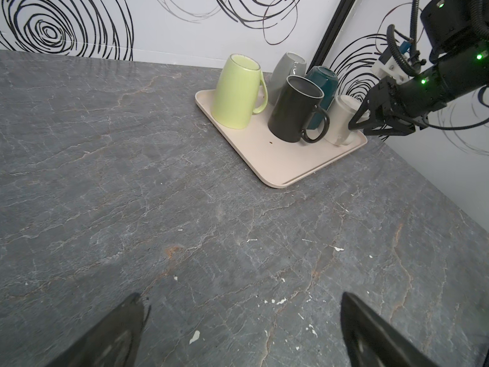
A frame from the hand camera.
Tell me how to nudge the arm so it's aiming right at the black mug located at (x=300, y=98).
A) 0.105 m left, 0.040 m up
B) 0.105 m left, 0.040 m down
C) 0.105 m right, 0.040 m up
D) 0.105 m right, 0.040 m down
C
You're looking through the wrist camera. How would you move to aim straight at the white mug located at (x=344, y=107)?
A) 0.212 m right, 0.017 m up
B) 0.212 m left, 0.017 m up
A
